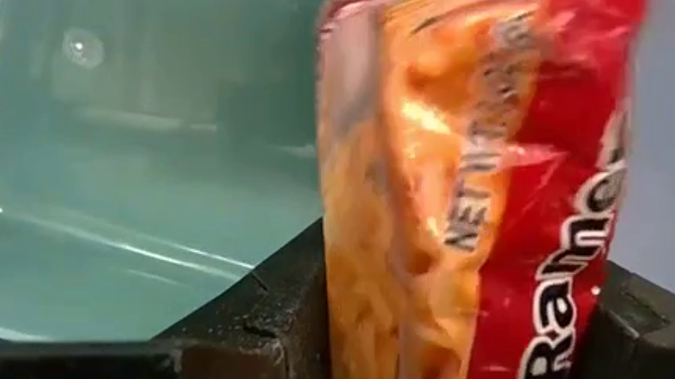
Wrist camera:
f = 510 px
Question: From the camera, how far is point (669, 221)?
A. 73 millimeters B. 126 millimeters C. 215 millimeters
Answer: C. 215 millimeters

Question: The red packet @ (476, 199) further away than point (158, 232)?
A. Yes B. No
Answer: B. No

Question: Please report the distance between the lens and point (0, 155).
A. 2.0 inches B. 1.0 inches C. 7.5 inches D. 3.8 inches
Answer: C. 7.5 inches

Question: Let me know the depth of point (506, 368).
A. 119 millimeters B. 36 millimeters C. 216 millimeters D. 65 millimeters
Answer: D. 65 millimeters

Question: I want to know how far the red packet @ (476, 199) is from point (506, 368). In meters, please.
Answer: 0.021 meters

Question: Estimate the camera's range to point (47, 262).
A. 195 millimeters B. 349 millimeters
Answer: A. 195 millimeters

